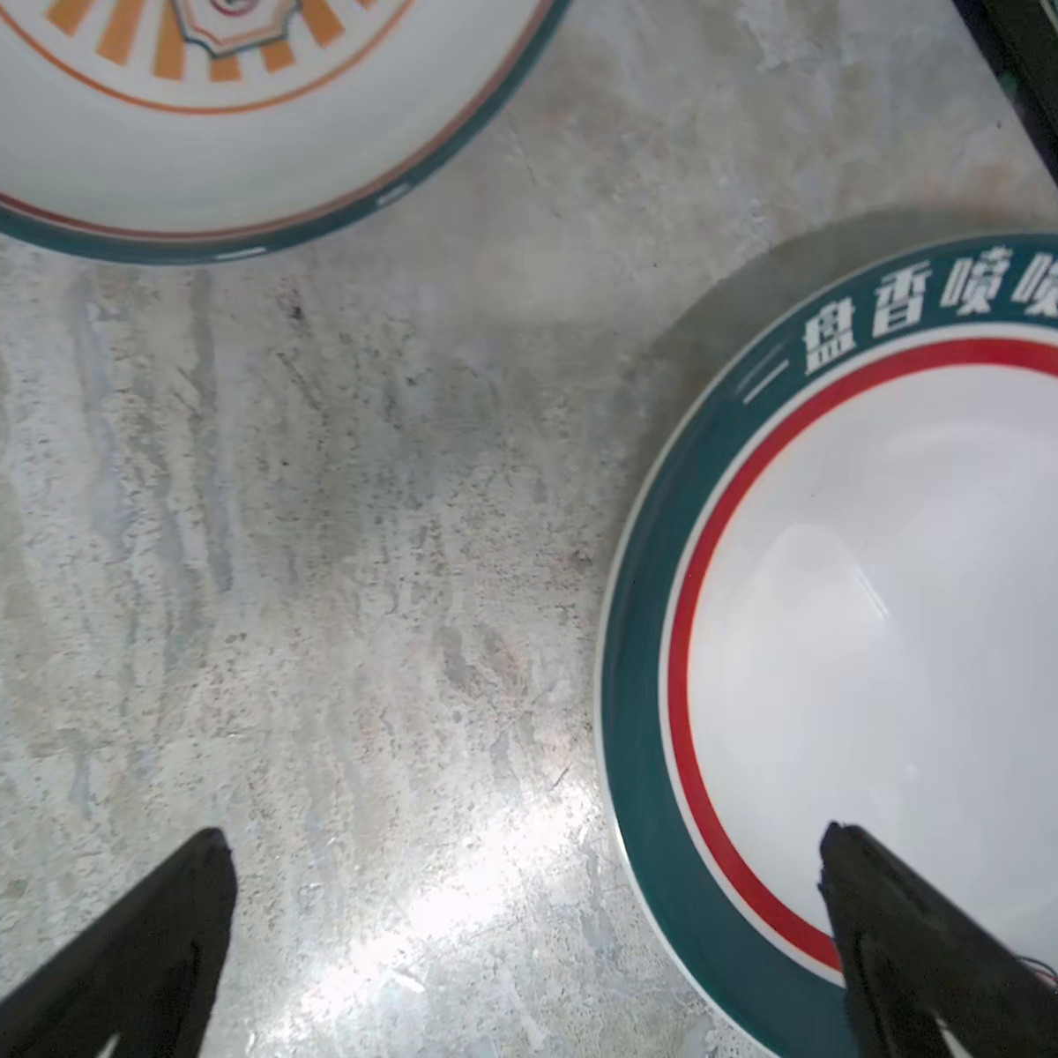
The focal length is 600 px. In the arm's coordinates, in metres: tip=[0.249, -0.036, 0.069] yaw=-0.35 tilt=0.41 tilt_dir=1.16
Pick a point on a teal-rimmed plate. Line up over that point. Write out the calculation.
Teal-rimmed plate: at (979, 589)
Where the gripper would land: (511, 707)
Gap right in the image ≈ 0.127 m
Gap up in the image ≈ 0.029 m
Image right, in the arm's axes = (cos(yaw), sin(yaw)) = (cos(-0.35), sin(-0.35)) = (0.939, -0.343)
Image up, in the arm's axes = (-sin(yaw), cos(yaw)) = (0.343, 0.939)
Move = gap right · image right + gap up · image up = 0.127 · (0.939, -0.343) + 0.029 · (0.343, 0.939) = (0.129, -0.016) m
Goal = tip + move = (0.249, -0.036) + (0.129, -0.016) = (0.378, -0.052) m
Distance to move = √(0.129² + (-0.016)²) = 0.130 m
Lined up already (within 0.02 m)? 0.130 ≥ 0.02, so no
